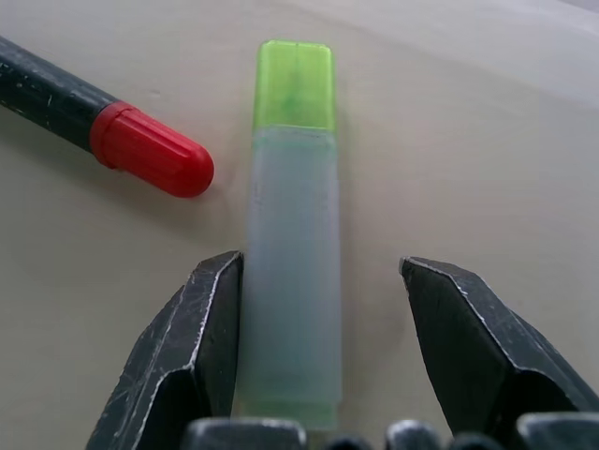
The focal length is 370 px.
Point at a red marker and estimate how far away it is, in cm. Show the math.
Position in the image: (127, 141)
Opposite edges: (84, 149), (112, 97)
Apparent span = √((112 − 84)² + (149 − 97)²) = 59 px
True span ≈ 1.6 cm
Distance from the camera = focal length × true span ÷ apparent span = 370 × 1.6 ÷ 59 = 10.0 cm
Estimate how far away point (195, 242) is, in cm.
10.6
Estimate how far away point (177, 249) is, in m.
0.10
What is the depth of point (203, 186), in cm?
10.4
